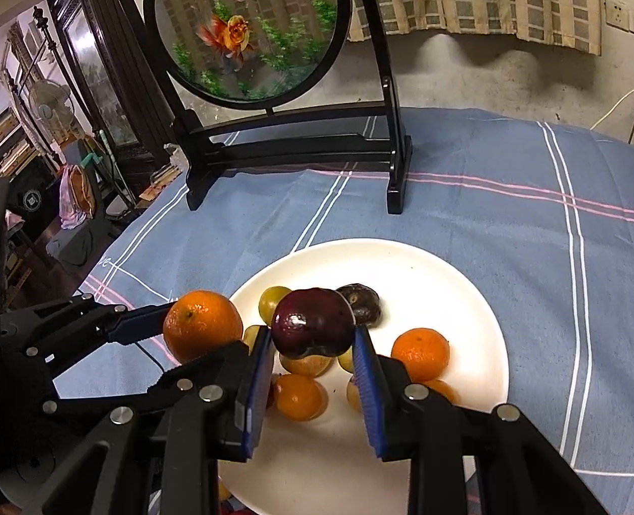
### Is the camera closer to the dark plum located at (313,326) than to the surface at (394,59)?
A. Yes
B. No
A

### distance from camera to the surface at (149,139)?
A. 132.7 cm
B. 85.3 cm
A

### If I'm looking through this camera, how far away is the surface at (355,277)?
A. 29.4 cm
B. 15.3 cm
A

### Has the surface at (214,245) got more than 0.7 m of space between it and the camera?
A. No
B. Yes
A

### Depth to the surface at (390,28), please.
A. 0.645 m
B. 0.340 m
A

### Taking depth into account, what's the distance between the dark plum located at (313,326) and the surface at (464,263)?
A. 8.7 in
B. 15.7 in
A

